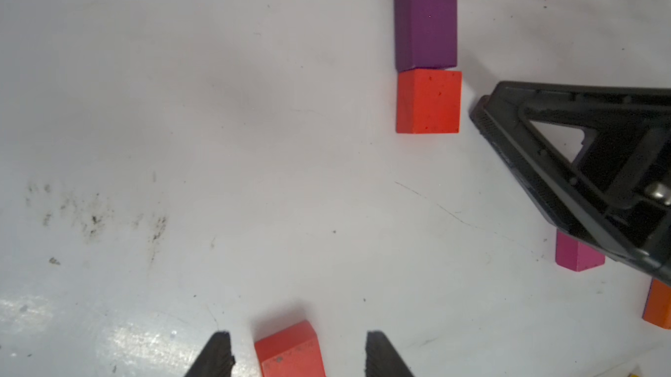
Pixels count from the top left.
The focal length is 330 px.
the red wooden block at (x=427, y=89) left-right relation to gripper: right
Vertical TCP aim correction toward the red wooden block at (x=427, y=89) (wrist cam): up
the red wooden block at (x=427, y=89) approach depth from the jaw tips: 4 inches
